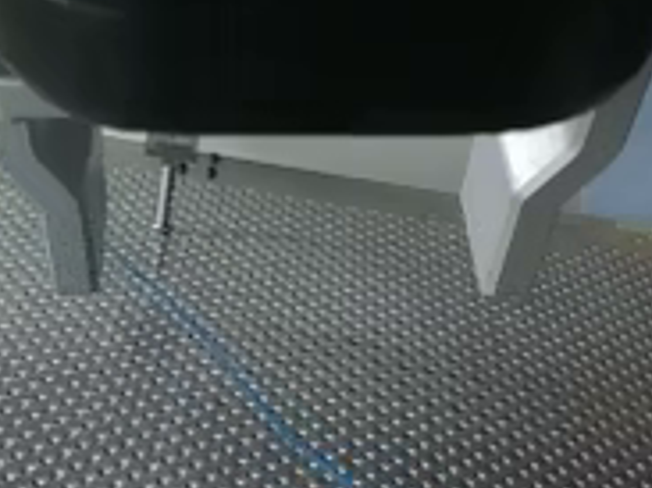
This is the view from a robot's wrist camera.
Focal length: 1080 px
[INFO] distance camera to the surface at (618, 208): 118.0 centimetres
[INFO] distance camera to the surface at (482, 479): 78.6 centimetres
[INFO] distance camera to the surface at (190, 226): 99.0 centimetres
[INFO] distance camera to the surface at (258, 247): 98.0 centimetres
[INFO] distance camera to the surface at (368, 211): 106.8 centimetres
[INFO] distance camera to the surface at (69, 390): 77.9 centimetres
[INFO] distance from camera to the surface at (450, 475): 78.5 centimetres
[INFO] 3D distance between the surface at (368, 211) and the surface at (450, 475): 34.7 centimetres
